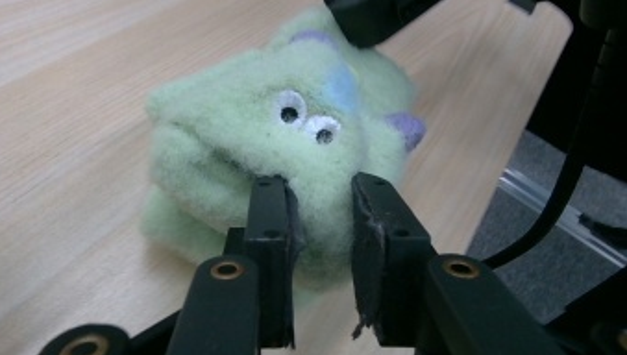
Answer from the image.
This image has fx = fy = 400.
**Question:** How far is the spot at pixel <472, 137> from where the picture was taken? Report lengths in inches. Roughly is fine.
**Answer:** ~9 inches

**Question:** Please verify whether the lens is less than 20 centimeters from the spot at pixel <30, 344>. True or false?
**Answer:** True

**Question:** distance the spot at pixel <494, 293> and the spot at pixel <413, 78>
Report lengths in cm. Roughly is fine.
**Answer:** ~19 centimeters

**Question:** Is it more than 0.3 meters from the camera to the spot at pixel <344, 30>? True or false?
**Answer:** False

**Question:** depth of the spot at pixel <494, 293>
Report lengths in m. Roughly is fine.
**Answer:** ~0.06 meters

